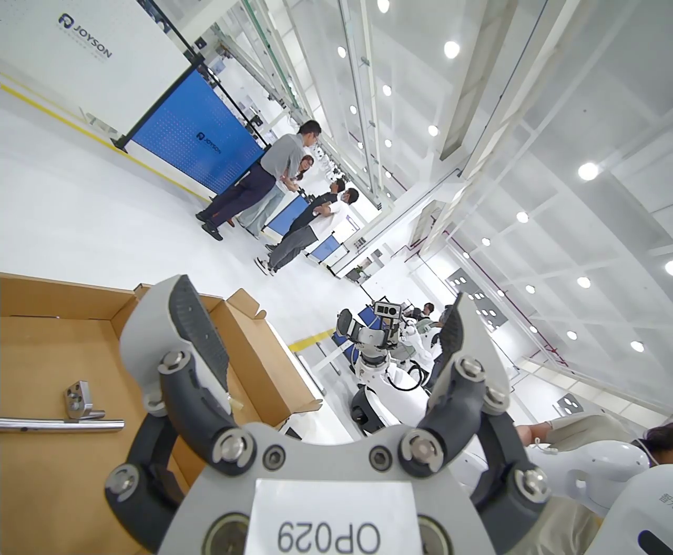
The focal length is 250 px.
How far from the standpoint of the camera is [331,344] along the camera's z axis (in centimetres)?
353.7

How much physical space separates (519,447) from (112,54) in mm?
3155

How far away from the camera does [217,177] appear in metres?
3.465

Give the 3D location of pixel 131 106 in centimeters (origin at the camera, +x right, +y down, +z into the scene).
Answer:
(-183.8, -165.0, 220.3)

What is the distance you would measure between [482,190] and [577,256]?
74.63 inches

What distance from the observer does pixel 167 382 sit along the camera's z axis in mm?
73

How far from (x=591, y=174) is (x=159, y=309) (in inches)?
172.65

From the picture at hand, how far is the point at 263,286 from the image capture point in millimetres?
2905

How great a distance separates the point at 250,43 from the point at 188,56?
3467mm

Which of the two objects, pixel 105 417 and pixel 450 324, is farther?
pixel 105 417

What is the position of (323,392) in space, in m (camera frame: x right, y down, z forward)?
(-0.028, 1.041, 2.357)

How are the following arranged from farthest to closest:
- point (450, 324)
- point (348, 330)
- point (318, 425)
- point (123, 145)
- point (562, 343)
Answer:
point (562, 343) > point (123, 145) > point (318, 425) > point (348, 330) > point (450, 324)

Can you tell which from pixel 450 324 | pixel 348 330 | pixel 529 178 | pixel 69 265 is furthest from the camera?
pixel 529 178

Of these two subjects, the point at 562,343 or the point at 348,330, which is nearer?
the point at 348,330

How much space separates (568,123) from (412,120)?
231.3 cm

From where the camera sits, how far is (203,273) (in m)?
2.006

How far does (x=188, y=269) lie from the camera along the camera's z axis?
1876mm

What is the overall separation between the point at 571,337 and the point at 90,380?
23.407 ft

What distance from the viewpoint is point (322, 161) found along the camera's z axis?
6.035 m

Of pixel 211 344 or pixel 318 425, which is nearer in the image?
pixel 211 344

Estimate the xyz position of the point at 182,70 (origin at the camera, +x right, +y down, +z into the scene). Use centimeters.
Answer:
(-136.6, -200.3, 222.6)

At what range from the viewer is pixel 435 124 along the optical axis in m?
3.845

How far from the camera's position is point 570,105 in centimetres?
246.5
